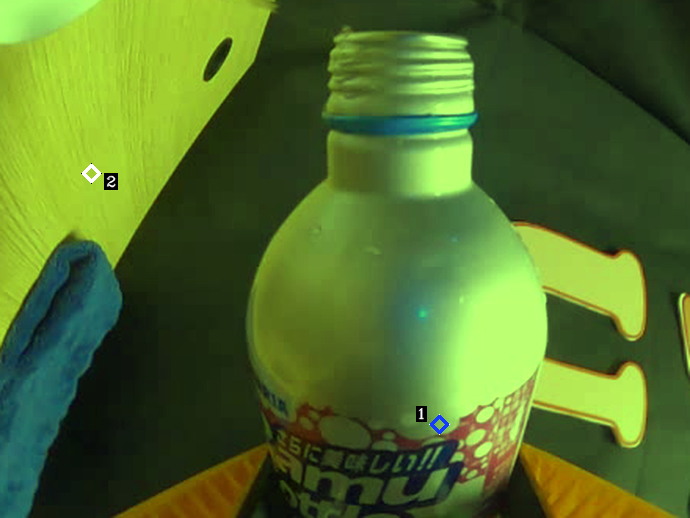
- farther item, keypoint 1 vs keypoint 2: Keypoint 2
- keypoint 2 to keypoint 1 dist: 381 mm
